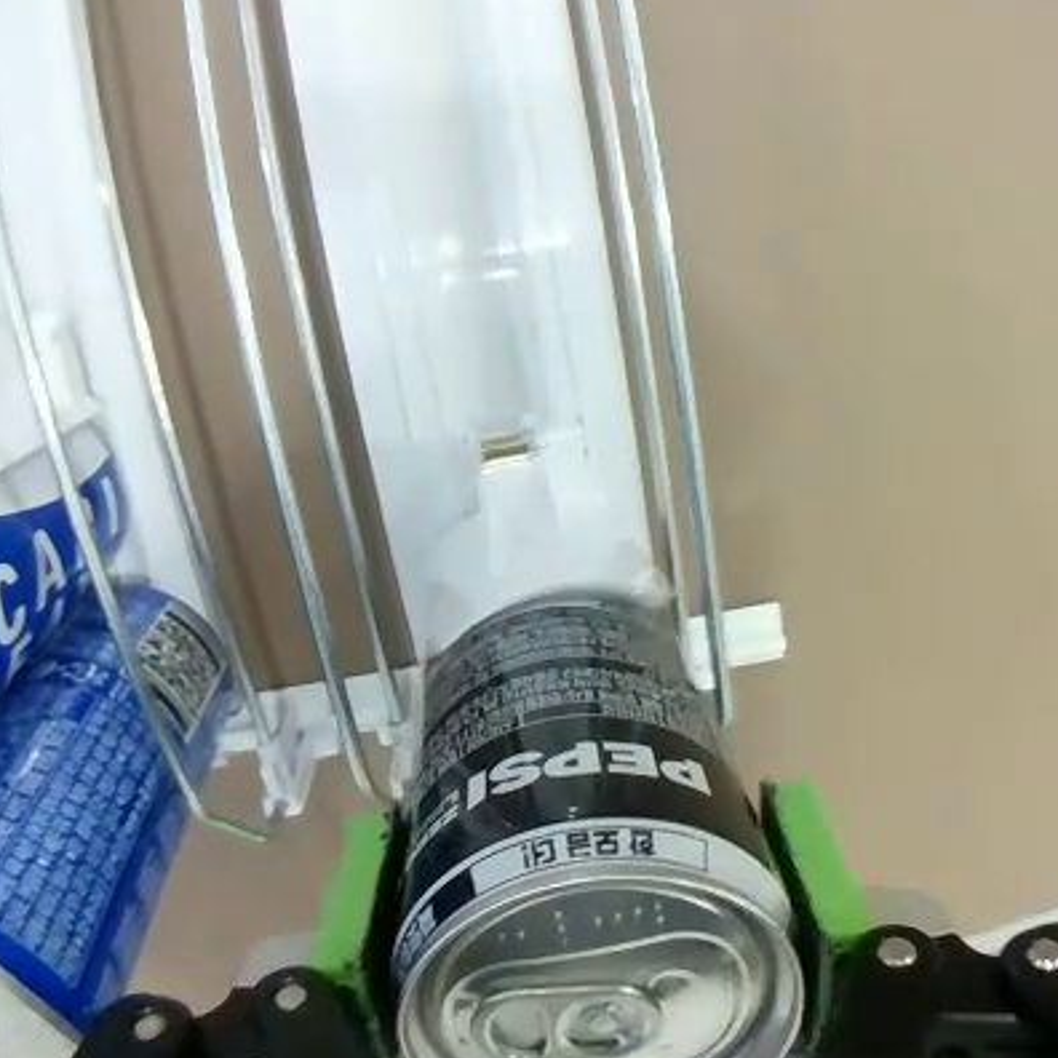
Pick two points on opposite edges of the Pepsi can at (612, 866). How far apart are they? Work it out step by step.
Physical size ≈ 4.7 cm
Endpoints: (404, 866), (778, 866)
Size in the image = 778 − 404 = 374 px
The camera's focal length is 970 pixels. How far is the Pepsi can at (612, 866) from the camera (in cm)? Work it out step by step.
Depth = focal length × physical size / size in the image = 970 × 4.7 / 374 = 12.2 cm
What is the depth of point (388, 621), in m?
0.250
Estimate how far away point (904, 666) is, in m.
0.269
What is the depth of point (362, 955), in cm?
11.0
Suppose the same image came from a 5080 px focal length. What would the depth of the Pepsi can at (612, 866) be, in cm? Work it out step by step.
Depth = focal length × physical size / size in the image = 5080 × 4.7 / 374 = 63.8 cm
